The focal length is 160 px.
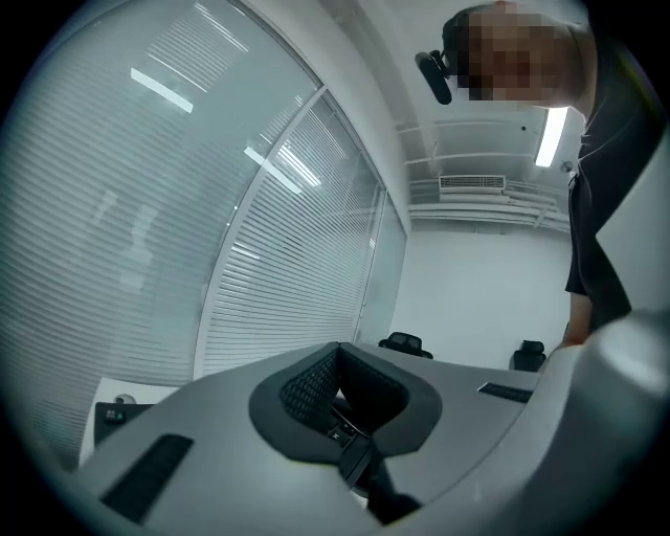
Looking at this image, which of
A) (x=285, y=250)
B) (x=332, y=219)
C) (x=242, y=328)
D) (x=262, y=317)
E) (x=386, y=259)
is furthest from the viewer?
(x=386, y=259)

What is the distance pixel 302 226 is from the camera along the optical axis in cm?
68.3

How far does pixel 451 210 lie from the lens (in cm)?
180.8

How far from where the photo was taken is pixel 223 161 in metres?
0.378

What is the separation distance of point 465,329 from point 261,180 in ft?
7.878

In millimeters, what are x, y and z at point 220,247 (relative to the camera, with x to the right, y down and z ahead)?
(-359, -63, 422)

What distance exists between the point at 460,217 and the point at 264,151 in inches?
93.00

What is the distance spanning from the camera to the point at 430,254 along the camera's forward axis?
205.4cm

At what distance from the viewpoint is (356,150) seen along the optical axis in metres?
0.970

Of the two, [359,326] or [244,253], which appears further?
[359,326]

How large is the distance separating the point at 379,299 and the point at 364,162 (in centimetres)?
123.0

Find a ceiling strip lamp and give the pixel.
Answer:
[552,137]

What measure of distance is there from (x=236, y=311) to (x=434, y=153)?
2362mm

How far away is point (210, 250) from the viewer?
0.400 m

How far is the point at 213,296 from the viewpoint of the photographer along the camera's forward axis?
40.3 centimetres

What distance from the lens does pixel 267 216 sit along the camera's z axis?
544 mm

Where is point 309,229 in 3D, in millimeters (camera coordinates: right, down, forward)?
(-128, -178, 721)

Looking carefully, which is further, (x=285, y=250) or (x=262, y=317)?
(x=285, y=250)
